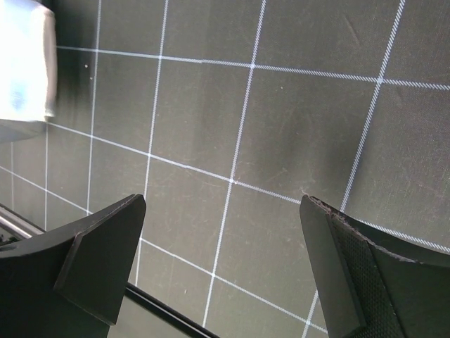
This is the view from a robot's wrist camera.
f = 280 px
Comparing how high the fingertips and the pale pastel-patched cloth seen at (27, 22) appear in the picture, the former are lower.
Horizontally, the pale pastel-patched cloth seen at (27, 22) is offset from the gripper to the left.
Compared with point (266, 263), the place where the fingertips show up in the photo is higher.
